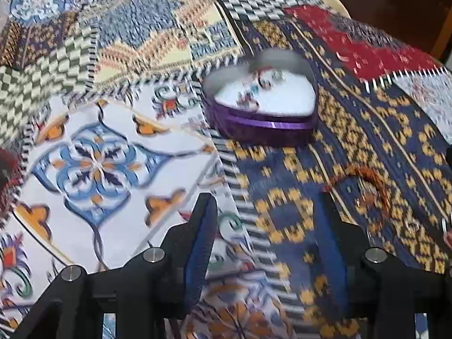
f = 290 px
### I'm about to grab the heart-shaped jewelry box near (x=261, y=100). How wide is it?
88 millimeters

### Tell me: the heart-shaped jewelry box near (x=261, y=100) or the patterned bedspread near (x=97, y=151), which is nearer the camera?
the patterned bedspread

